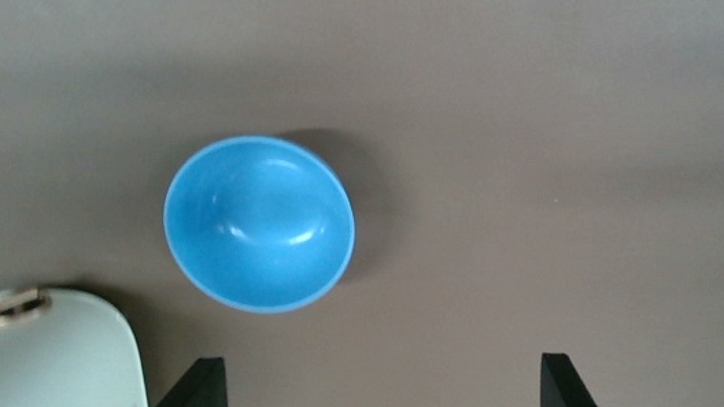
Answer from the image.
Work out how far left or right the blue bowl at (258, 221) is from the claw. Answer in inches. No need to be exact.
5 in to the left.
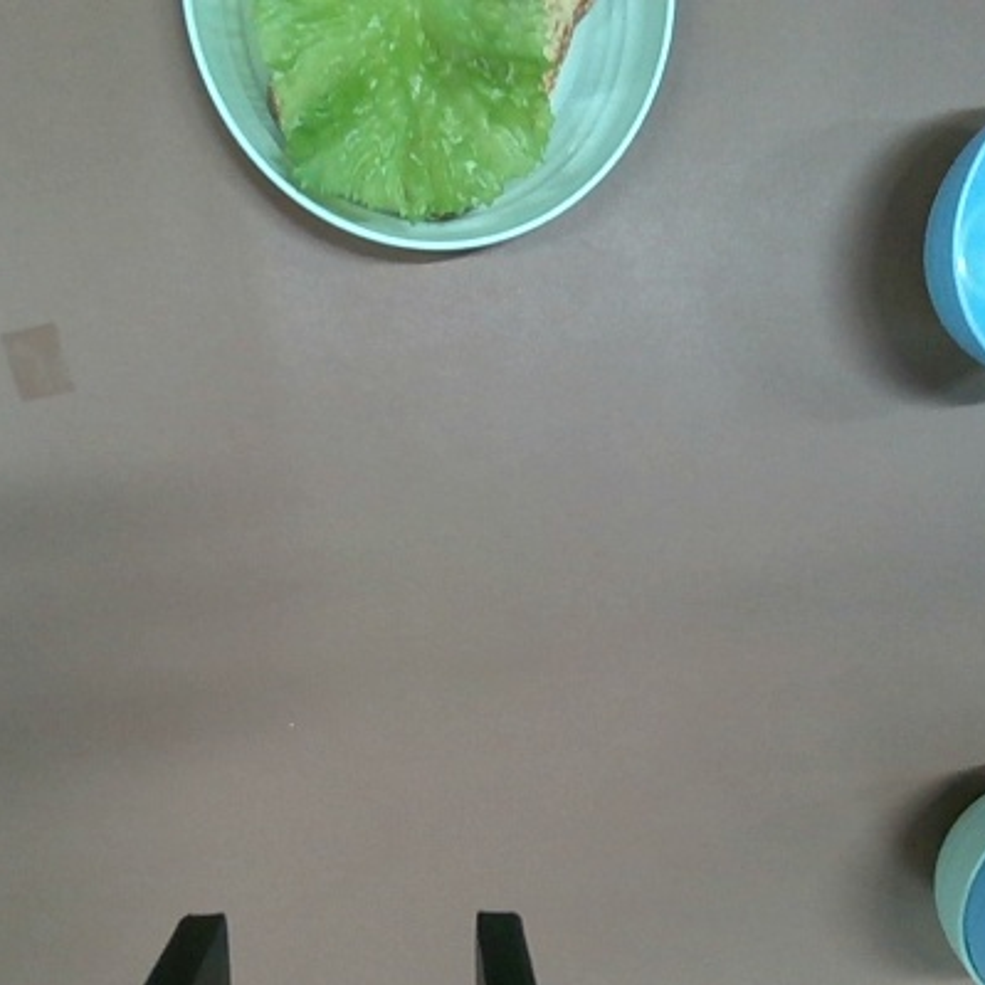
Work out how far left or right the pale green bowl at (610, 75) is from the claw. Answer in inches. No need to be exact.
4 in to the right.
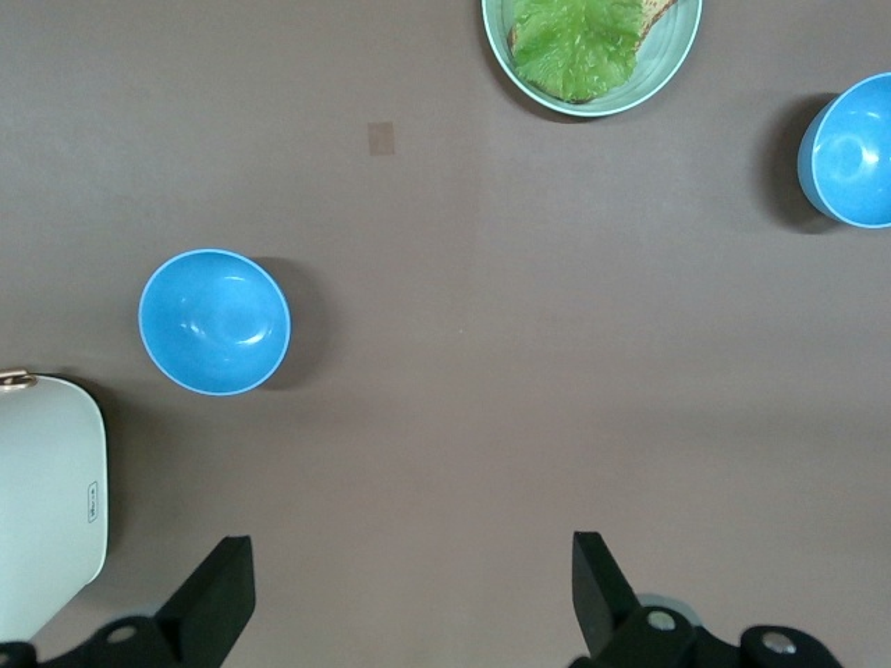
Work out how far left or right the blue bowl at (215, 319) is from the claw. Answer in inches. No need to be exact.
9 in to the left.
